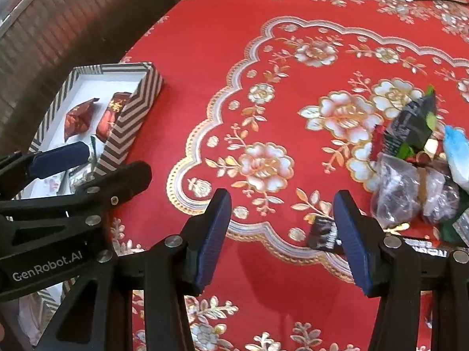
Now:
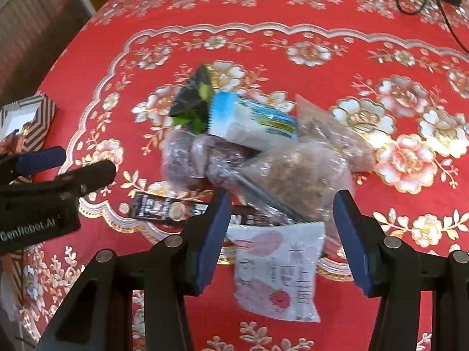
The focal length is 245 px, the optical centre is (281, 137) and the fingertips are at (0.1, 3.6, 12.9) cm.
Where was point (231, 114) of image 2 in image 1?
[467, 156]
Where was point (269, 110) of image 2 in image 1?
out of view
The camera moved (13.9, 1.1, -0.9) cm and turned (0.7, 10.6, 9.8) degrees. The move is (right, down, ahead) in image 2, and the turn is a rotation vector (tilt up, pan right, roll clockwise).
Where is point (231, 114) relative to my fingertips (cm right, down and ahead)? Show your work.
In image 1: (467, 156)
Lens distortion: too large to triangulate
Estimated depth ≈ 16.4 cm
Right of the camera = (x - centre x) × depth / focal length = (231 - 281) × 16.4 / 245 = -3.3 cm
Down from the camera = (y - centre y) × depth / focal length = (114 - 137) × 16.4 / 245 = -1.5 cm
Offset = (right, down, depth) - fingertips = (-3.3, -1.5, 16.4) - (0.1, 3.6, 12.9) = (-3.4, -5.1, 3.5) cm
Between the fingers? no
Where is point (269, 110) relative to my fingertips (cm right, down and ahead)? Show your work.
In image 1: out of view, so can't triangulate
Estimated depth ≈ 18.1 cm
Right of the camera = (x - centre x) × depth / focal length = (269 - 281) × 18.1 / 245 = -0.9 cm
Down from the camera = (y - centre y) × depth / focal length = (110 - 137) × 18.1 / 245 = -2.0 cm
Offset = (right, down, depth) - fingertips = (-0.9, -2.0, 18.1) - (0.1, 3.6, 12.9) = (-1.0, -5.6, 5.2) cm
Between the fingers? no
